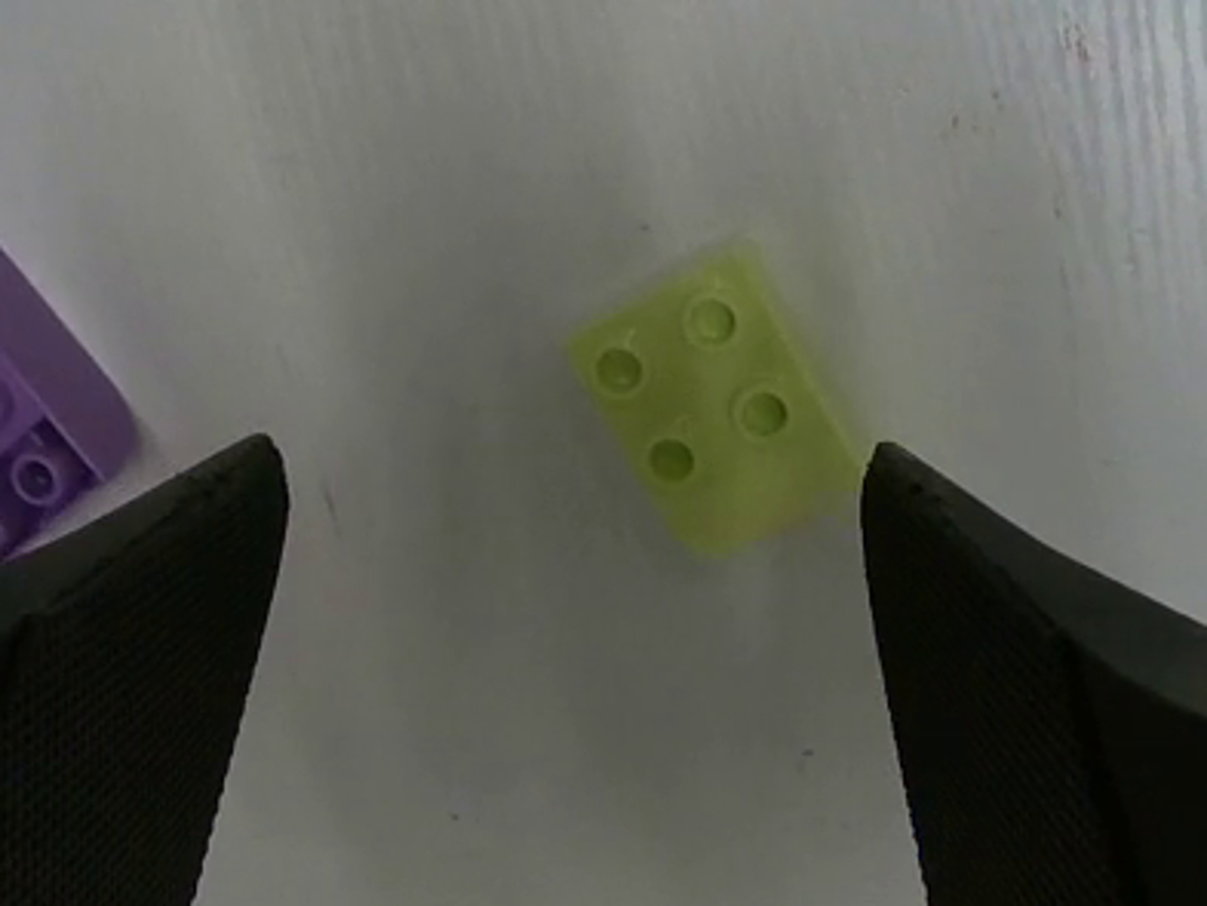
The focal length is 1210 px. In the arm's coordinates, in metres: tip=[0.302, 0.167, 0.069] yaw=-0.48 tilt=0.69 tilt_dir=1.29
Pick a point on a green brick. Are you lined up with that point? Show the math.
Green brick: pixel (695, 373)
Spot straight below the gripper: (614, 397)
Offset right in the image ≈ 0.012 m
Offset up in the image ≈ 0.004 m
Image right, in the arm's axes = (cos(yaw), sin(yaw)) = (cos(-0.48), sin(-0.48)) = (0.887, -0.462)
Image up, in the arm's axes = (-sin(yaw), cos(yaw)) = (0.462, 0.887)
Move = offset right × image right + offset up × image up = 0.012 × (0.887, -0.462) + 0.004 × (0.462, 0.887) = (0.012, -0.002) m
Target = tip + move = (0.302, 0.167) + (0.012, -0.002) = (0.314, 0.165) m
Distance to move = √(0.012² + (-0.002)²) = 0.012 m
Lined up (within 0.02 m)? 0.012 < 0.02, so yes
